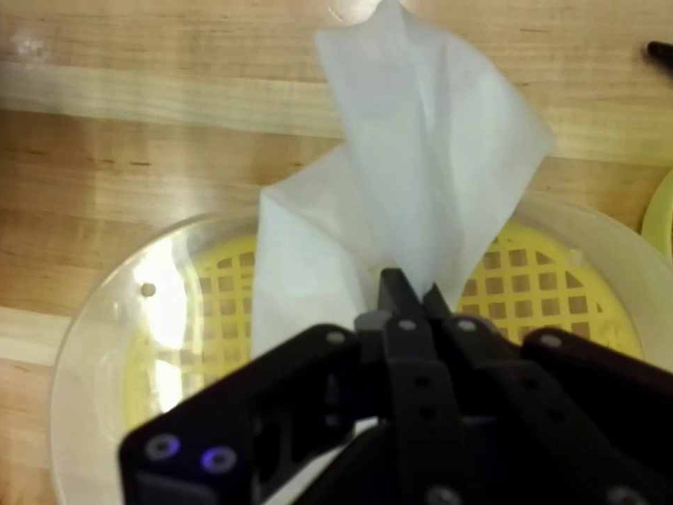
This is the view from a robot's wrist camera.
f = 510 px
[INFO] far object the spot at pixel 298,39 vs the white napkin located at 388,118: The spot at pixel 298,39
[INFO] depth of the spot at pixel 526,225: 22.1 cm
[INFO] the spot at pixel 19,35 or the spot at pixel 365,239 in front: The spot at pixel 365,239
